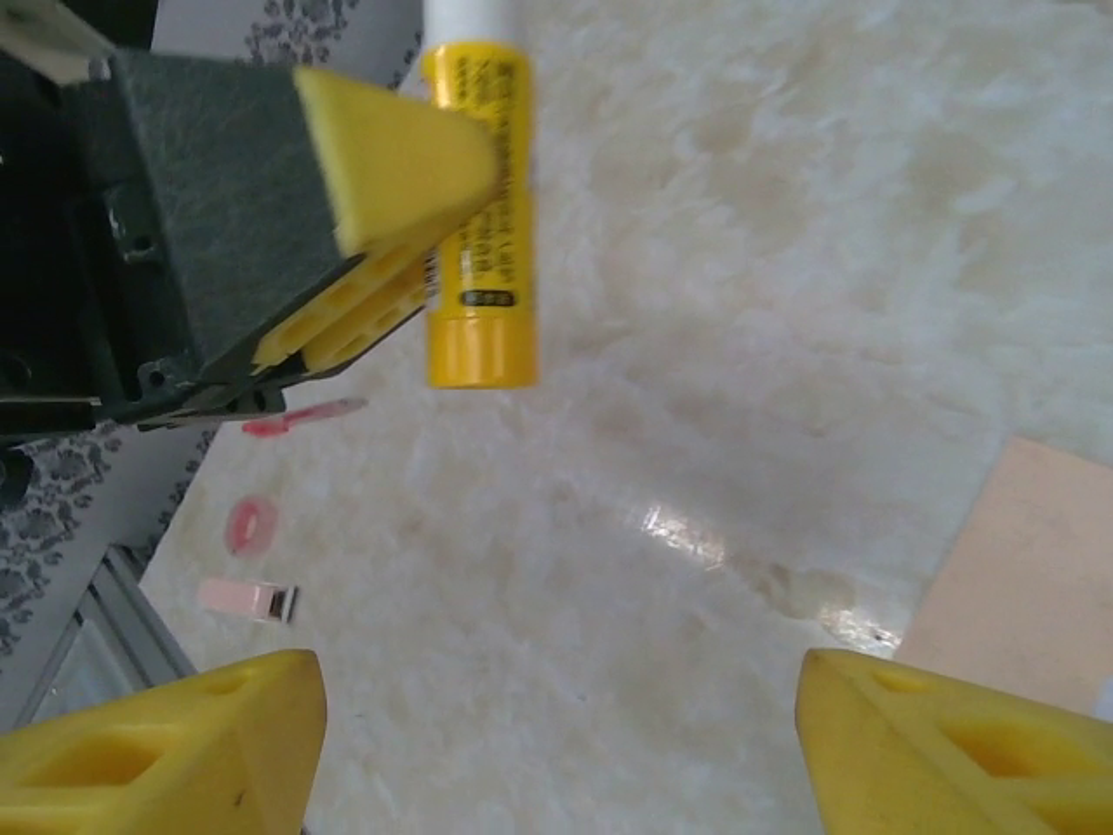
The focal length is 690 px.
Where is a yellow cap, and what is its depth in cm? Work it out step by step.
Location: (477, 352)
Edge pixels: (428, 351), (536, 351)
Apparent size = 536 - 428 = 108 px
Actual size ≈ 2.3 cm
Depth = focal length * actual size / apparent size = 690 * 2.3 / 108 = 14.7 cm
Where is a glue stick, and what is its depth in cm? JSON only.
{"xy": [480, 305], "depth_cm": 14.2}
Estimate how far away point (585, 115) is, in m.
0.48
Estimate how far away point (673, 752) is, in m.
0.32
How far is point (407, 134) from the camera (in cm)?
12.9
